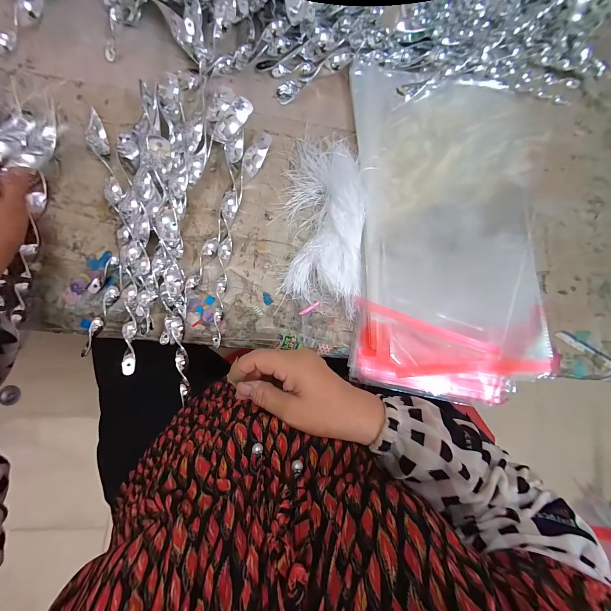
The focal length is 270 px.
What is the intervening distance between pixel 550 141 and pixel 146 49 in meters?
0.627

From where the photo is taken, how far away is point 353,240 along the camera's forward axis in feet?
1.144

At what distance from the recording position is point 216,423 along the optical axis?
10.74 inches

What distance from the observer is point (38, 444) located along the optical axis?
33.86 inches

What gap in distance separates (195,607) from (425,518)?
15.7 cm

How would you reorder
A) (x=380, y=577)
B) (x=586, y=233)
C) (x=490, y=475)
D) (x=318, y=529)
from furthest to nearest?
(x=586, y=233)
(x=490, y=475)
(x=318, y=529)
(x=380, y=577)

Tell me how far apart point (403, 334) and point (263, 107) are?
0.364m

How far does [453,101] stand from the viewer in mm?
410

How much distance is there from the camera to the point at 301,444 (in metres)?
0.240

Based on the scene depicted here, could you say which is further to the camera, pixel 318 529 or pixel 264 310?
pixel 264 310

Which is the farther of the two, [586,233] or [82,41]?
[586,233]

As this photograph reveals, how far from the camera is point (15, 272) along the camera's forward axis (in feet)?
0.968

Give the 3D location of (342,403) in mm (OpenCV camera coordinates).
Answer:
(32, 84, 230)

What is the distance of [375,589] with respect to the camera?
0.487 feet

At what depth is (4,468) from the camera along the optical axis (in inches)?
8.91

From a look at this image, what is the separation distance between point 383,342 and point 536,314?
0.221 m

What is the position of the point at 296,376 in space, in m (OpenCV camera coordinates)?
(-0.008, 0.061, 0.228)

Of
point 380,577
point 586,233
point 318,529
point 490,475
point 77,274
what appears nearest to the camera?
point 380,577

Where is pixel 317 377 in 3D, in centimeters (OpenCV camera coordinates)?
(1.0, 6.1, 22.6)

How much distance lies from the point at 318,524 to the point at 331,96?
498 mm

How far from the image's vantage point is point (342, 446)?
0.819 ft

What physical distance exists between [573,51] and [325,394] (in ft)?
2.265

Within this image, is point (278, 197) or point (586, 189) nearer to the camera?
point (278, 197)
